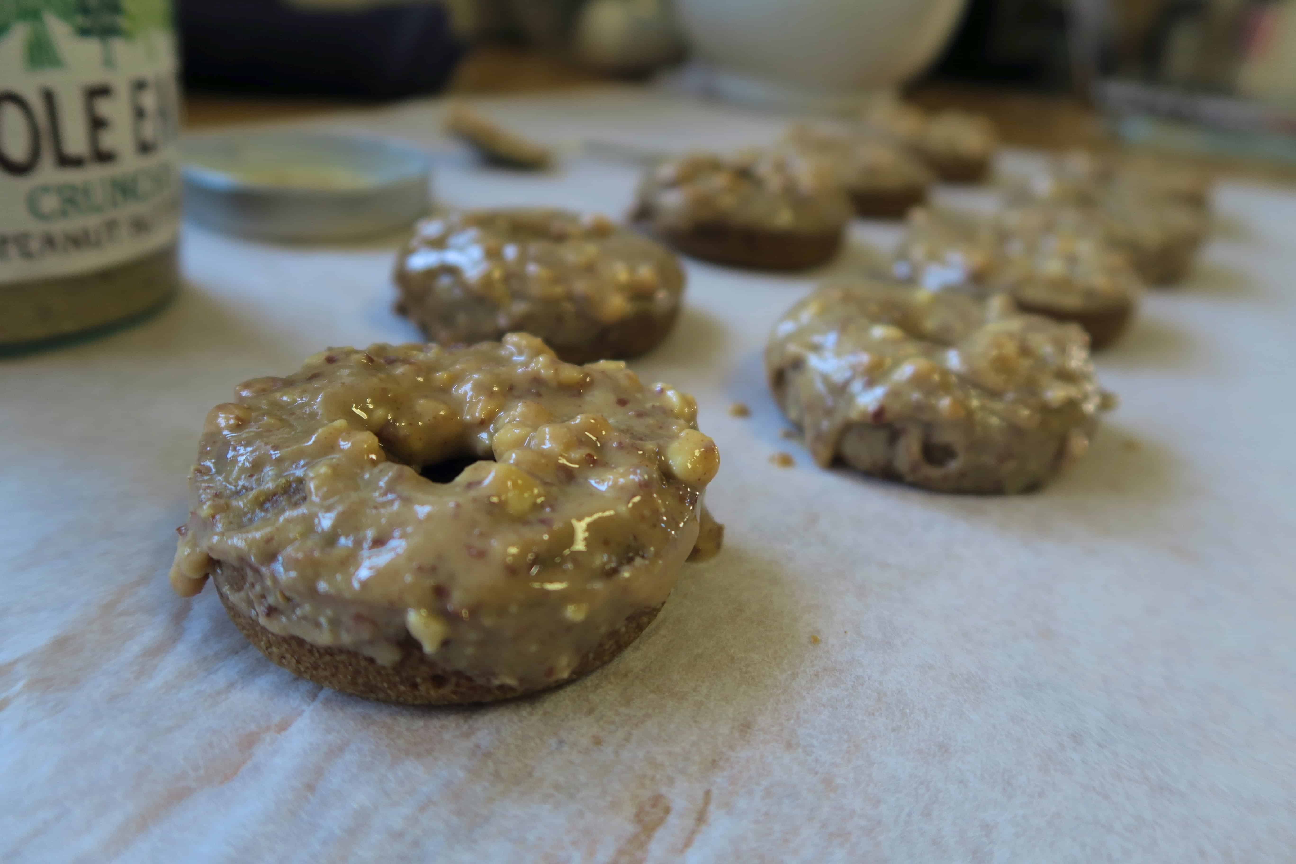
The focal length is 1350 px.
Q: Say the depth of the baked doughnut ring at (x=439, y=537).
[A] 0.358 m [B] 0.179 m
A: [B] 0.179 m
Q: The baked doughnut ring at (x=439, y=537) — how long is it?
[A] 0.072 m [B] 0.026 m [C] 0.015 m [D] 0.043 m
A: [A] 0.072 m
